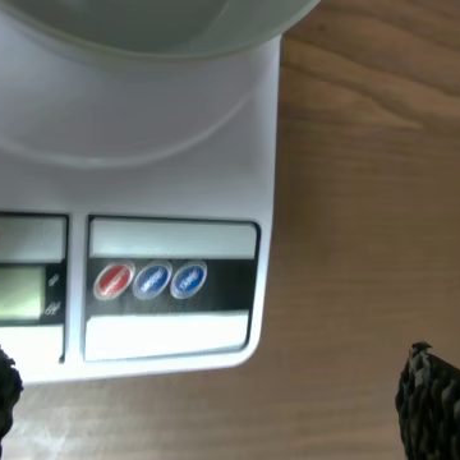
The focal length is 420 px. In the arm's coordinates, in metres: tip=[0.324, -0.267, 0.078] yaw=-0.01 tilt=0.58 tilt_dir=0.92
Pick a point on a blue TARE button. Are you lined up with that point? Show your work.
Blue TARE button: pixel (189, 276)
Going straight down, the gripper lands at: (143, 318)
Error right in the image: about 0.018 m
Error up in the image: about 0.016 m
Image right, in the arm's axes = (cos(yaw), sin(yaw)) = (cos(-0.01), sin(-0.01)) = (1.000, -0.010)
Image up, in the arm's axes = (-sin(yaw), cos(yaw)) = (0.010, 1.000)
Move = error right * image right + error up * image up = 0.018 * (1.000, -0.010) + 0.016 * (0.010, 1.000) = (0.018, 0.016) m
New position = tip + move = (0.324, -0.267) + (0.018, 0.016) = (0.342, -0.251) m
Distance to move = sqrt(0.018^2 + 0.016^2) = 0.024 m
Lined up (within 0.02 m)? 0.024 >= 0.02, so no
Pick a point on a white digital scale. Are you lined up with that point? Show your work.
White digital scale: pixel (38, 191)
Going straight down, the gripper lands at: (143, 318)
Error right in the image: about -0.037 m
Error up in the image: about 0.047 m
Image right, in the arm's axes = (cos(yaw), sin(yaw)) = (cos(-0.01), sin(-0.01)) = (1.000, -0.010)
Image up, in the arm's axes = (-sin(yaw), cos(yaw)) = (0.010, 1.000)
Move = error right * image right + error up * image up = -0.037 * (1.000, -0.010) + 0.047 * (0.010, 1.000) = (-0.037, 0.047) m
New position = tip + move = (0.324, -0.267) + (-0.037, 0.047) = (0.287, -0.220) m
Distance to move = sqrt((-0.037)^2 + 0.047^2) = 0.060 m
Lined up (within 0.02 m)? 0.060 >= 0.02, so no
